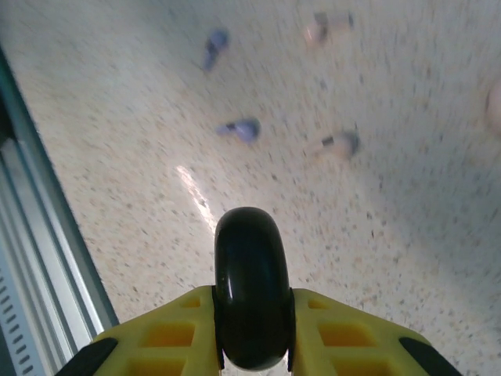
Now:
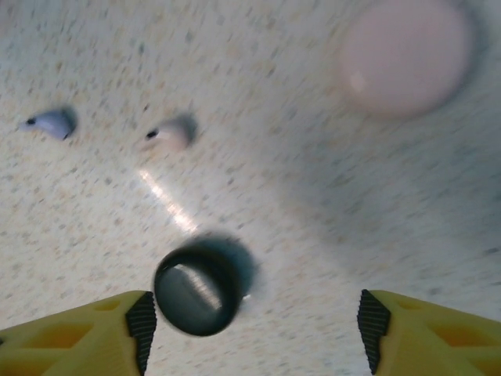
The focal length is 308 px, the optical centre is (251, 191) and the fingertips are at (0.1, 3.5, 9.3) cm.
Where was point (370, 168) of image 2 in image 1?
out of view
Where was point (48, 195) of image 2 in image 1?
[221, 184]
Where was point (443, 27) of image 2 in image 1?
out of view
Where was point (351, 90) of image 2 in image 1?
[495, 124]
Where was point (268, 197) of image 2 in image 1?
[413, 200]
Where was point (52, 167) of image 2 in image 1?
[229, 163]
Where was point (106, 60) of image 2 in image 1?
[292, 90]
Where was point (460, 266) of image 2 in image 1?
out of view
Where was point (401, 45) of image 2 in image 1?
out of view
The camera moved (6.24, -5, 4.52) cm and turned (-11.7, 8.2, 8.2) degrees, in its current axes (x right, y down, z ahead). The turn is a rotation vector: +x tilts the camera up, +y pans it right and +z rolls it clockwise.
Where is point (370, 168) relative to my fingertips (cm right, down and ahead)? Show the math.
Same point in image 1: out of view, so can't triangulate
Estimated depth ≈ 14.3 cm
Right of the camera = (x - centre x) * depth / focal length = (370 - 251) * 14.3 / 308 = 5.5 cm
Down from the camera = (y - centre y) * depth / focal length = (168 - 191) * 14.3 / 308 = -1.1 cm
From the fingertips = (right, down, depth) - fingertips = (5.5, -1.1, 14.3) - (0.1, 3.5, 9.3) = (5.4, -4.6, 5.0) cm
If I closed now, would that point be between the fingertips? no
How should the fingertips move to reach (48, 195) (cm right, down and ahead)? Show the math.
Same point in image 1: (221, 184)
Lens distortion: small
Corrected for the turn = (221, 184) rotated by (11.7, -8.2, -8.2) degrees = (169, 127)
Shift in x = 169 - 48 = 121 px
Pixels from centre = 169 - 251 = -82 px
Depth = (focal length * move right - pixels from centre * move ahead) / shift = (308 * 6.24 - (-82) * 4.52) / 121 = (1921.92 - (-370.64)) / 121 = 2292.56 / 121 = 18.9 cm
Right of the camera ≈ -12.7 cm
Down from the camera ≈ 0.3 cm
From the fingertips = (right, down, depth) - fingertips = (-12.7, 0.3, 18.9) - (0.1, 3.5, 9.3) = (-12.8, -3.2, 9.6) cm
If I closed now, would that point be between the fingertips? no
